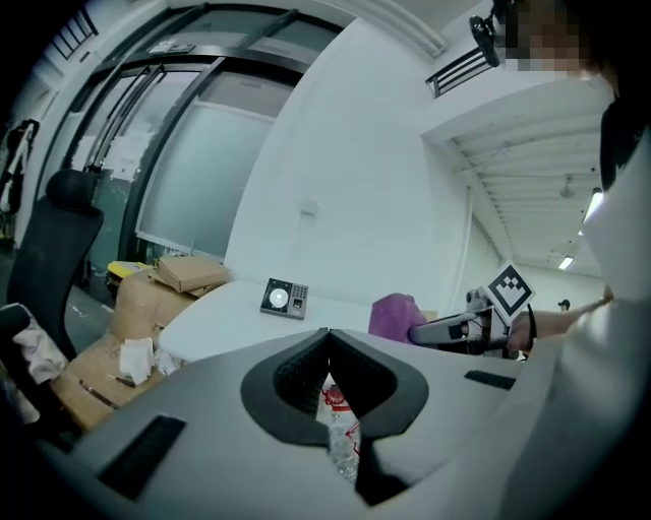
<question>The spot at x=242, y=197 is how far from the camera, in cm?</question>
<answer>71.9 centimeters</answer>
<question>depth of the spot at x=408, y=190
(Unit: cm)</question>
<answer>112.3 centimeters</answer>
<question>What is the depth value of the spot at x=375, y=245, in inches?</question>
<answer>41.6 inches</answer>
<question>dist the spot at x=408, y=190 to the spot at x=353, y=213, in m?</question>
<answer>0.594 meters</answer>
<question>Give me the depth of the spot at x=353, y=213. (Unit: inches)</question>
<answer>38.1 inches</answer>
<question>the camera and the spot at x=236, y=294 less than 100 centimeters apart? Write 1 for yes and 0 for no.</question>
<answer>1</answer>
